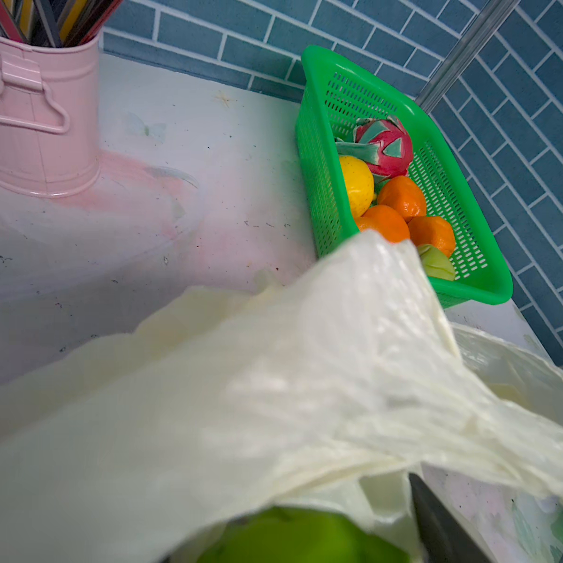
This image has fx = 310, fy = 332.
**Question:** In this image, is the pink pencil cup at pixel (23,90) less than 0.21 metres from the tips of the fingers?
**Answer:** No

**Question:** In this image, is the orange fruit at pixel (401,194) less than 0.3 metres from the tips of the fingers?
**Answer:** No

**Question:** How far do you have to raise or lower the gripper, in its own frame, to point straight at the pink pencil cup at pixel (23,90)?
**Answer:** 0.113 metres up

